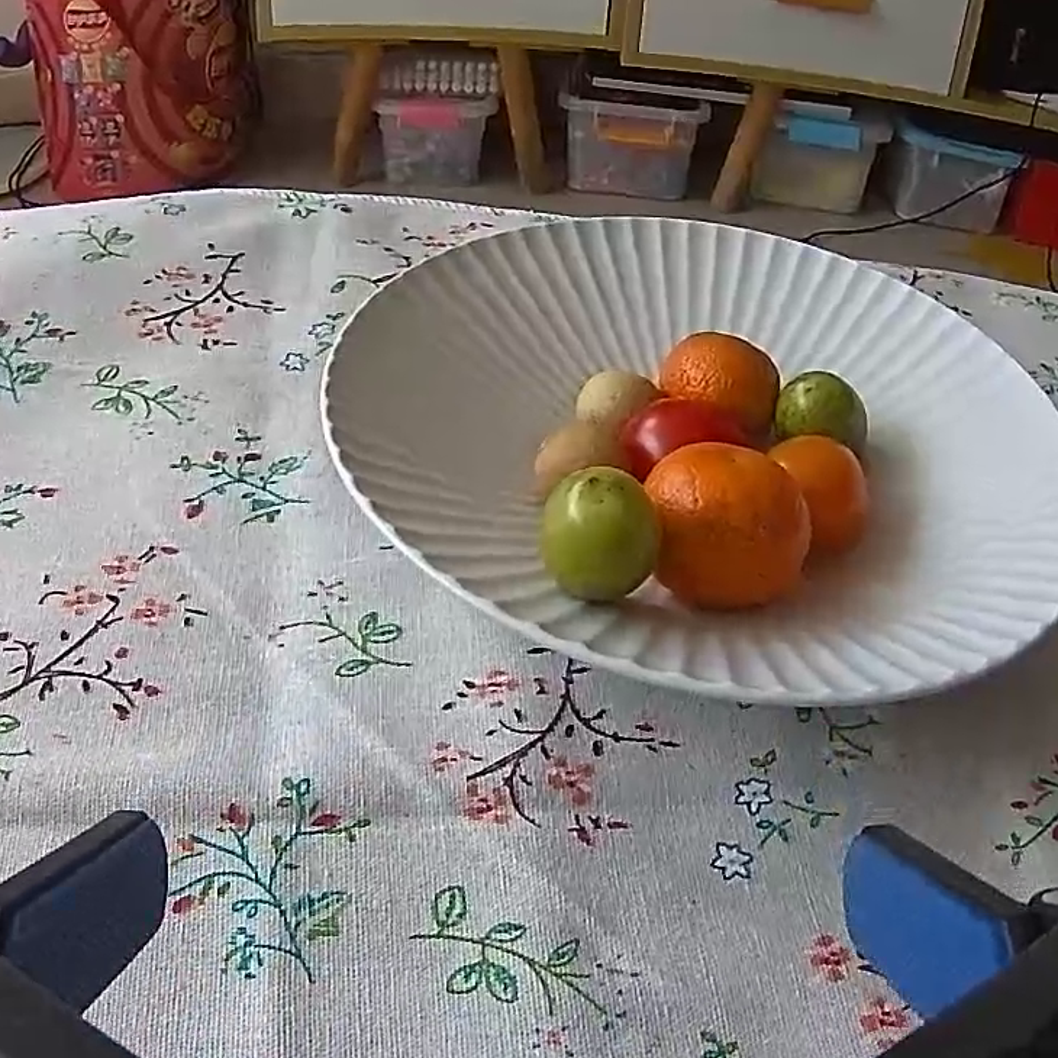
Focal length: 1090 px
The distance separating the green round fruit at [599, 534] and the red bin at [132, 3] is roughly 106 cm.
The green round fruit at [599, 534] lies at roughly 22 cm from the camera.
Looking through the camera, the red bin at [132, 3] is about 99 cm away.
